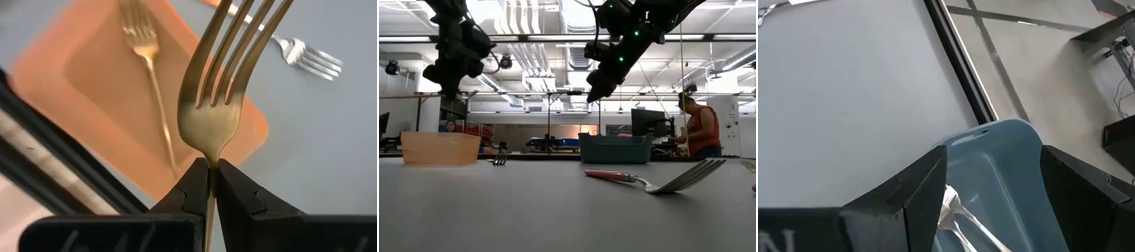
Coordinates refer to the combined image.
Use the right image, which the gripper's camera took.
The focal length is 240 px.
Gripper-frame vertical error to the blue-grey bin at pixel [997, 162]?
=> Down: 10.4 centimetres
how far left-right is the silver fork at pixel [956, 208] relative to the hand
=> Left: 3.2 centimetres
What's the approach distance from the fingertips to the silver fork at pixel [956, 208]?
=> 10.1 centimetres
how much further forward from the gripper tips to the blue-grey bin at pixel [997, 162]
=> 16.6 centimetres
